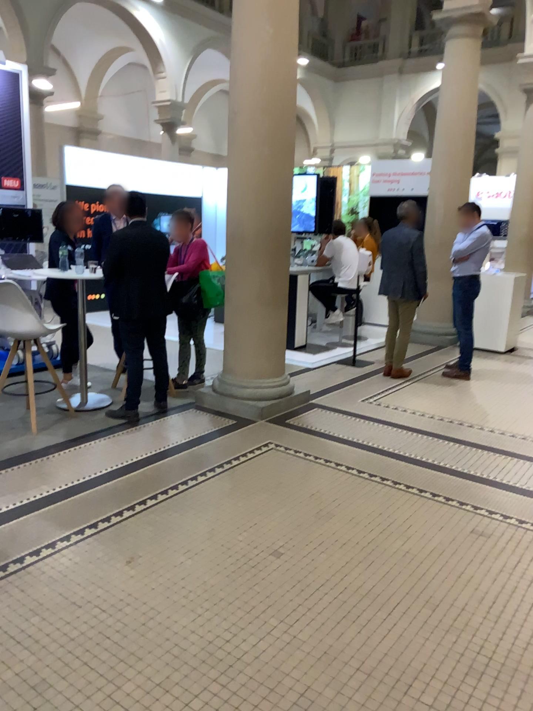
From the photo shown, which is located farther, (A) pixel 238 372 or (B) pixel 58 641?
(A) pixel 238 372

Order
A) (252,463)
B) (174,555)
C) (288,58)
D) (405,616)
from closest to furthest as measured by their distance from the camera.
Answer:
(405,616) < (174,555) < (252,463) < (288,58)

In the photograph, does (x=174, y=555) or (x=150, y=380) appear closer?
(x=174, y=555)

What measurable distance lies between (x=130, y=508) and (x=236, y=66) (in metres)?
3.26

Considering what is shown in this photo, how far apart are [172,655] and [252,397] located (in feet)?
9.13

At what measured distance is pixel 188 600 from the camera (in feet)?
7.84

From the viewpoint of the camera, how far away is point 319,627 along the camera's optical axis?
2.26m

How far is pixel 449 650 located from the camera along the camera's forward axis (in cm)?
217

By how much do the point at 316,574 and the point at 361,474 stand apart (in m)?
1.17

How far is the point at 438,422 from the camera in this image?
4691 millimetres

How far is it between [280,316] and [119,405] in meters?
1.48

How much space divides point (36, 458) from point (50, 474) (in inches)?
12.3

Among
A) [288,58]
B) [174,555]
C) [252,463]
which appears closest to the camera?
[174,555]

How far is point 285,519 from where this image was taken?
3.07 meters

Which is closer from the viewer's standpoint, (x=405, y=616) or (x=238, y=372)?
(x=405, y=616)

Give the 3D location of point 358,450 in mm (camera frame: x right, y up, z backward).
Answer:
(627, -669, -4074)

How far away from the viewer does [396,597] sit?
246 cm

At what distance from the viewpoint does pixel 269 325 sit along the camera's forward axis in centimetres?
476

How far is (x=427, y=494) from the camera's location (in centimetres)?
343

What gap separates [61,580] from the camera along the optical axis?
2490mm

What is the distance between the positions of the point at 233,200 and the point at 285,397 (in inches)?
65.0

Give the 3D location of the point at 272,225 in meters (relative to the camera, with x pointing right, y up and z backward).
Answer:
(0.03, 1.00, -4.57)

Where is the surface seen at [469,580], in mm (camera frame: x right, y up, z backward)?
(891, -1003, -2596)
